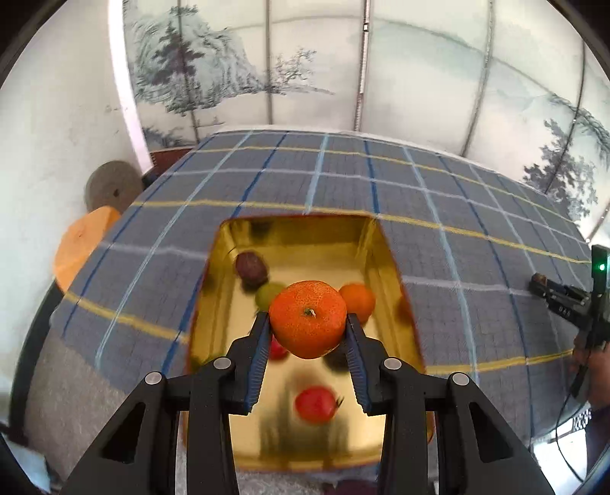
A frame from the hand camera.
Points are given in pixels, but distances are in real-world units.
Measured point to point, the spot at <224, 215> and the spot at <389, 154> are 40 cm apart.
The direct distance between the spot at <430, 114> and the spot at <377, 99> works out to 23 cm.
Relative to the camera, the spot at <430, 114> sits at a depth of 72 cm.
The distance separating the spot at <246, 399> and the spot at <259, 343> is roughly 3 cm.
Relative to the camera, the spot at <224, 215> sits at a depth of 33 cm.
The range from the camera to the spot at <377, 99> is 74 cm.
